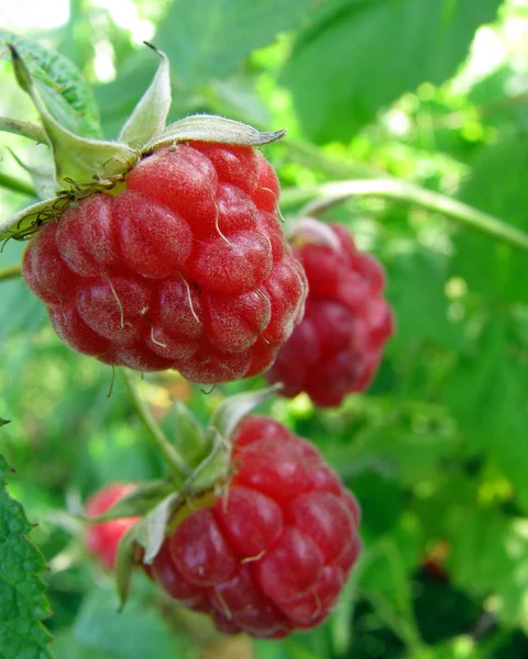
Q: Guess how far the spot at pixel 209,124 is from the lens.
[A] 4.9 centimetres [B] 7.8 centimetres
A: B
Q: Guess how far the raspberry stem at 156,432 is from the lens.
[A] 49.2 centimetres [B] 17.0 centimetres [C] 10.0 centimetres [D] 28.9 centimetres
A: C
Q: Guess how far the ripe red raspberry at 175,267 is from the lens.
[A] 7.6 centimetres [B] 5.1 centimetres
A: A
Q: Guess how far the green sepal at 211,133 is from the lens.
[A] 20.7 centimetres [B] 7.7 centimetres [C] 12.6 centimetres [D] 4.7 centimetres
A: B
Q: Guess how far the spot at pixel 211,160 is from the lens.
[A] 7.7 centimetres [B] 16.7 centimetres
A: A
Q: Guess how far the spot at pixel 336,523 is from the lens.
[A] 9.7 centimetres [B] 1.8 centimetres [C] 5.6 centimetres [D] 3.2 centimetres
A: A
